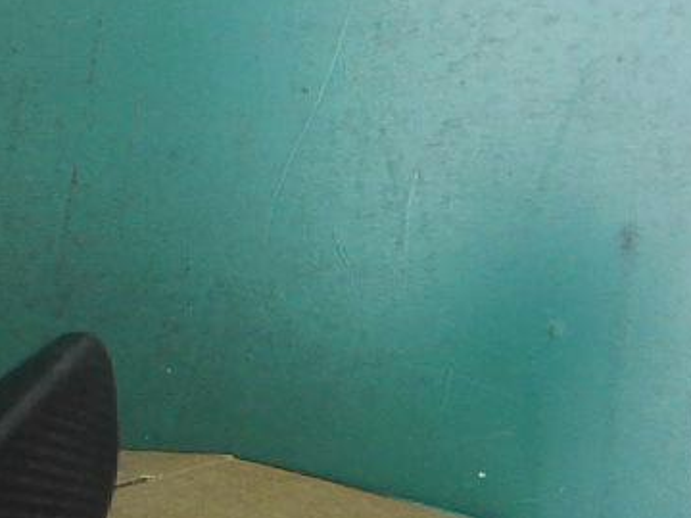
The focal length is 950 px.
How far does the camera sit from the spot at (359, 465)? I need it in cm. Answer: Roughly 32.6 cm.
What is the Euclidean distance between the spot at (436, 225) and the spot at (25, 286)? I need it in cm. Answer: The distance is about 14.9 cm.
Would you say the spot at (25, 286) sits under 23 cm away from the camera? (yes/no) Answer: no
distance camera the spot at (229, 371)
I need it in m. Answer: Roughly 0.334 m.
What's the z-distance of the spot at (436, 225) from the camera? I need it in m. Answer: About 0.317 m.
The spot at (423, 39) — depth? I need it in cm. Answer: It's 31.5 cm away.
